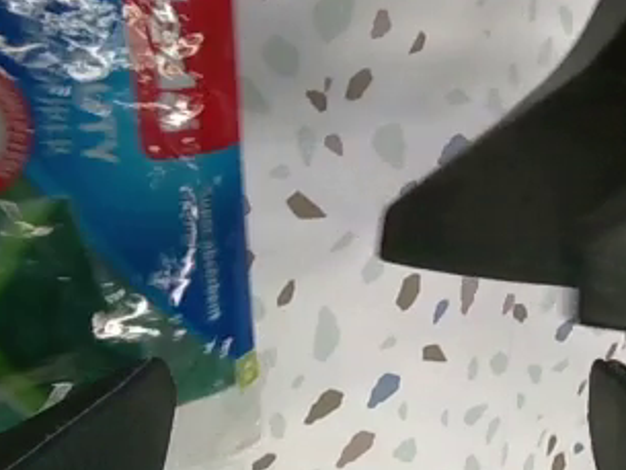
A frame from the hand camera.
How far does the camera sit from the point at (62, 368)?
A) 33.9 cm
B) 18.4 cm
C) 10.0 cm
B
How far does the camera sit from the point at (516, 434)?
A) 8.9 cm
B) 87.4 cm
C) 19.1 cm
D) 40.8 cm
D
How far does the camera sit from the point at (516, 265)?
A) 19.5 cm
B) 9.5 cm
A
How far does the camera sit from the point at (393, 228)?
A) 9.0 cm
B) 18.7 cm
B
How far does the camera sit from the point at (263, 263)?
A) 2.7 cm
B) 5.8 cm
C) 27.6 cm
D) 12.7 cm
C
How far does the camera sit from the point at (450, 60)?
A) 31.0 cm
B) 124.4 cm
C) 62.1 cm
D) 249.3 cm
A
